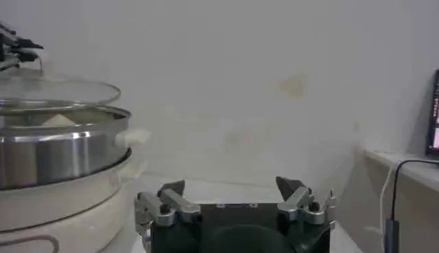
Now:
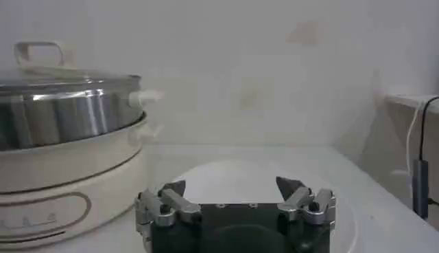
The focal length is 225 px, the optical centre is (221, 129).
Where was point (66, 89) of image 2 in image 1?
[51, 131]
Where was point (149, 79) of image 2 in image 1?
[140, 108]
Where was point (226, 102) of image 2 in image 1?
[212, 139]
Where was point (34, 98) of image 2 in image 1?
[15, 140]
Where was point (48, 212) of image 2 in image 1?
out of view
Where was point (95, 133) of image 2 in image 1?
[76, 175]
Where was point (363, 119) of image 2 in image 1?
[342, 169]
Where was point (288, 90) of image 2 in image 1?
[274, 134]
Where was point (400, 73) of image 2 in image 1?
[378, 131]
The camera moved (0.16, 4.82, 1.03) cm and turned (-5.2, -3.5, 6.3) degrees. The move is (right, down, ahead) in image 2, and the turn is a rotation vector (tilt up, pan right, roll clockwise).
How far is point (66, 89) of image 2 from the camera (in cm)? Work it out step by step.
Match in image 1: (51, 131)
Lens distortion: small
Without the rotation = (51, 131) rotated by (5.2, 3.5, -6.3) degrees = (72, 128)
Disparity in y = 128 − 89 = 39 px
Pixels from centre = 128 − 129 = -1 px
Depth = (focal length × move down − pixels from centre × move ahead) / disparity = (225 × 4.82 − (-1) × 1.03) / 39 = (1084.5 − (-1.03)) / 39 = 1085.53 / 39 = 27.8 cm
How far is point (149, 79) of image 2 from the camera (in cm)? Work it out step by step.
Match in image 1: (140, 108)
Lens distortion: small
Without the rotation = (140, 108) rotated by (5.2, 3.5, -6.3) degrees = (152, 96)
Disparity in y = 96 − 79 = 17 px
Pixels from centre = 96 − 129 = -33 px
Depth = (focal length × move down − pixels from centre × move ahead) / disparity = (225 × 4.82 − (-33) × 1.03) / 17 = (1084.5 − (-33.99)) / 17 = 1118.49 / 17 = 65.8 cm
